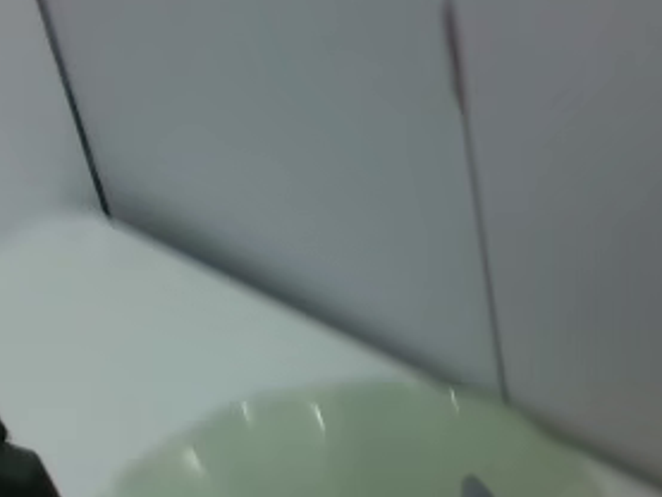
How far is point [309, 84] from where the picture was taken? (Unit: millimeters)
That's 721 mm.
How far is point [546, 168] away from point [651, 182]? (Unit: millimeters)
Estimated: 56 mm.
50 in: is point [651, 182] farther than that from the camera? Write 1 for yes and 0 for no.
0
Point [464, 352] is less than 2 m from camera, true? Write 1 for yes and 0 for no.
1
